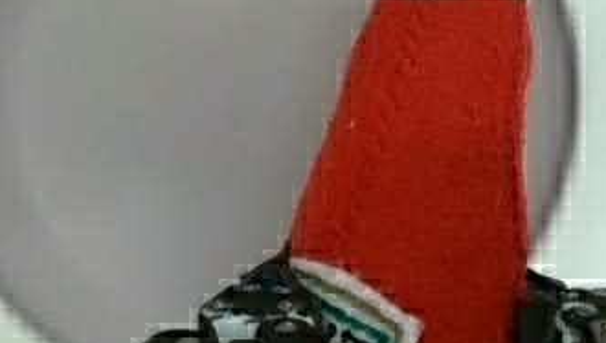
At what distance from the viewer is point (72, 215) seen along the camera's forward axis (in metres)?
0.205

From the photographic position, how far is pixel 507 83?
0.536ft

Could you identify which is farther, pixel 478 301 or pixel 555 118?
pixel 555 118

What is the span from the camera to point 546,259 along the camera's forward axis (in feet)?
0.703

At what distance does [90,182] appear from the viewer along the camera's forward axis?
0.205m

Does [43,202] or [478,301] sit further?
[43,202]

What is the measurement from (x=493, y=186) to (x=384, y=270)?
0.123 ft

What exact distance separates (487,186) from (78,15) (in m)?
0.151

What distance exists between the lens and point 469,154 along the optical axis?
15.7 cm

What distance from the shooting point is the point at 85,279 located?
8.06 inches

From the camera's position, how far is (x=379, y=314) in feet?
0.474

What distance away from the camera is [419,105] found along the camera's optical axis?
0.159m

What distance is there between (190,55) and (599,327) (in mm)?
153

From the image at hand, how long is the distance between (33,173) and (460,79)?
0.494ft

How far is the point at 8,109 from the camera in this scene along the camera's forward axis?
0.663 feet

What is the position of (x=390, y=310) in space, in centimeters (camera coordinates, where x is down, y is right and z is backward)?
(3.5, 2.2, -14.5)

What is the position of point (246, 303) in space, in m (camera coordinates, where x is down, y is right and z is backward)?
(0.029, -0.012, -0.122)

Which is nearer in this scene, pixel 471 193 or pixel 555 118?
pixel 471 193

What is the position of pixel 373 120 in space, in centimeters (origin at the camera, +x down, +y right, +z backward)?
(-1.4, 2.0, -15.8)

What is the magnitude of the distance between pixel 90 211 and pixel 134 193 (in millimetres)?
17

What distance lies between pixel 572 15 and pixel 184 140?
152mm
